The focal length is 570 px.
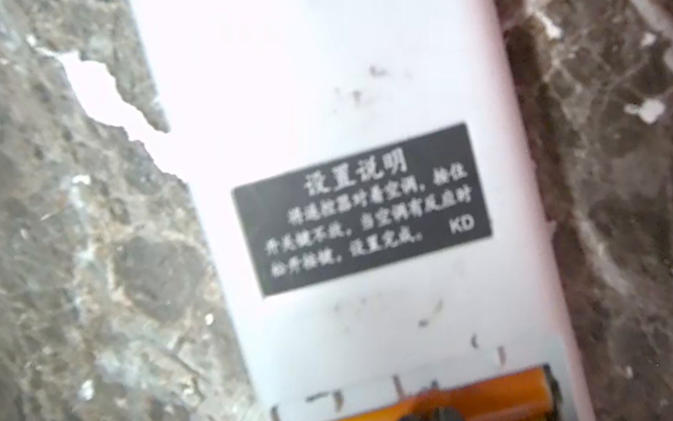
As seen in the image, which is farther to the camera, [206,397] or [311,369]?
[206,397]

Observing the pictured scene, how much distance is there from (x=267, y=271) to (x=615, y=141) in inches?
2.49

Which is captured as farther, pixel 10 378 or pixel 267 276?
pixel 10 378

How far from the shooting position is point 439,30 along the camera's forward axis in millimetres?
79

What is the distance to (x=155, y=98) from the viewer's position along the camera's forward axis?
4.27 inches

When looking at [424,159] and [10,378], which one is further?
[10,378]

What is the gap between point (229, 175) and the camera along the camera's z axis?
9.0cm

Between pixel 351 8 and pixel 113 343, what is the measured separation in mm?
79

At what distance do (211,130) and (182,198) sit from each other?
27mm

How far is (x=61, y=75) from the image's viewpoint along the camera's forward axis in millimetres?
110

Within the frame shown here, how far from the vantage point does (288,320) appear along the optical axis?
95mm

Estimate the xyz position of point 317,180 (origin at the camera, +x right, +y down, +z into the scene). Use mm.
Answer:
(-2, -5, 88)

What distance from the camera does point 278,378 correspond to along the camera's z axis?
0.321 feet

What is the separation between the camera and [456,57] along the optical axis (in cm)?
8.0

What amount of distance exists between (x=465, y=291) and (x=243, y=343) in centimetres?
3.6

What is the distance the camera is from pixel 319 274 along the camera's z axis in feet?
0.301

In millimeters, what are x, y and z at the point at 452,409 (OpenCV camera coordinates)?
(19, 28, 93)

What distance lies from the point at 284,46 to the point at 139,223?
4.9 cm

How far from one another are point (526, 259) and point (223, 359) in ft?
0.207

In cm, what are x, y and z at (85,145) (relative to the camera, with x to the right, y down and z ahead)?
(-4.5, -1.2, 11.3)

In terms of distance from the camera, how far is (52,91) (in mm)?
112
